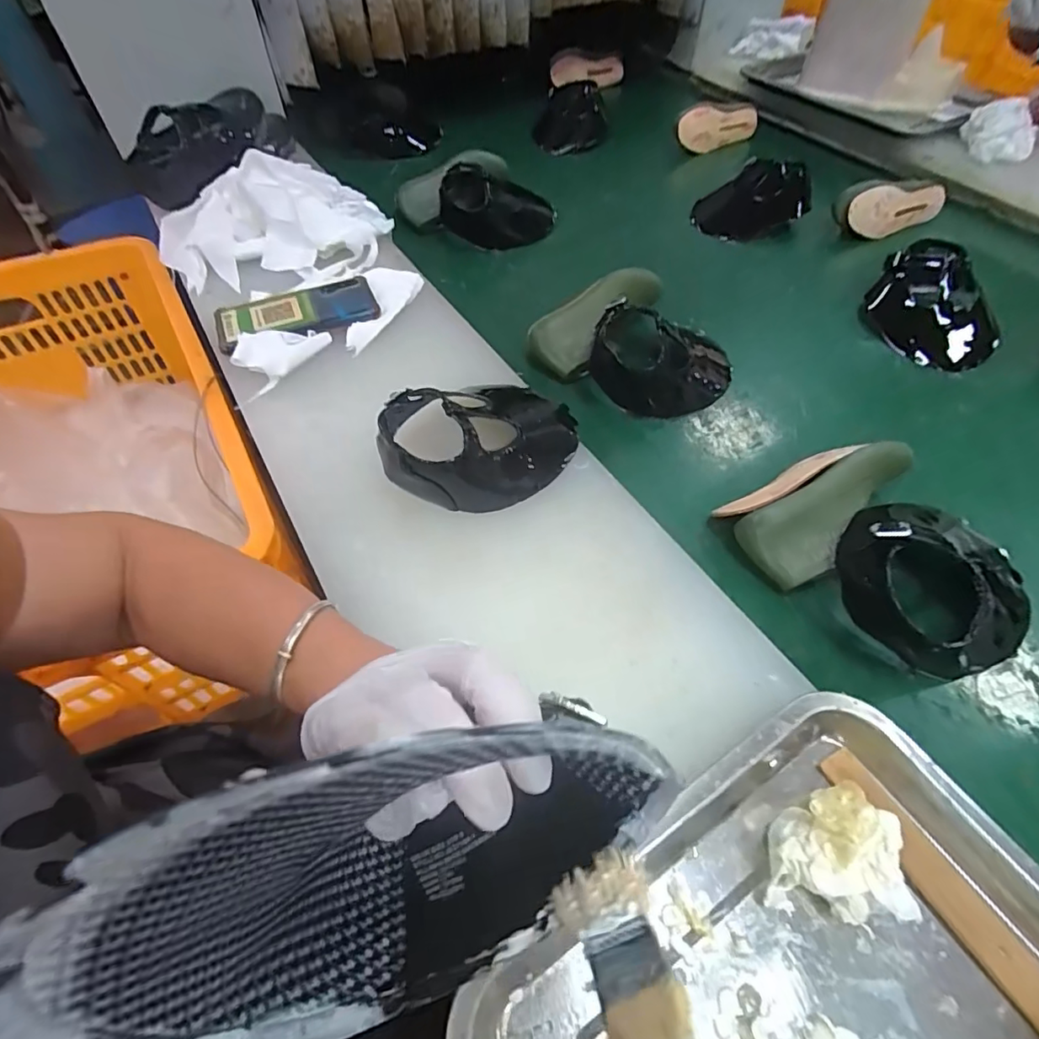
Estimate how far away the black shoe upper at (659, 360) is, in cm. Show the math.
Opposite edges: (596, 324), (726, 392)
Physical size across the line of sight ~ 15.1 cm
Size in pixels = sqrt((726 - 596)**2 + (392 - 324)**2) = 147 px
Focal length ~ 540 px
Depth = focal length * physical size / size in pixels = 540 * 15.1 / 147 = 55.5 cm
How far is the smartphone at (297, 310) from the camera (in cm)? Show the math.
Opposite edges: (216, 334), (373, 295)
Physical size across the line of sight ~ 17.0 cm
Size in pixels = sqrt((373 - 216)**2 + (334 - 295)**2) = 162 px
Depth = focal length * physical size / size in pixels = 540 * 17.0 / 162 = 56.7 cm
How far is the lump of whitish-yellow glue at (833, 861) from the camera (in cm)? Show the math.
Opposite edges: (764, 902), (917, 902)
Physical size across the line of sight ~ 7.8 cm
Size in pixels = 917 - 764 = 153 px
Depth = focal length * physical size / size in pixels = 540 * 7.8 / 153 = 27.5 cm
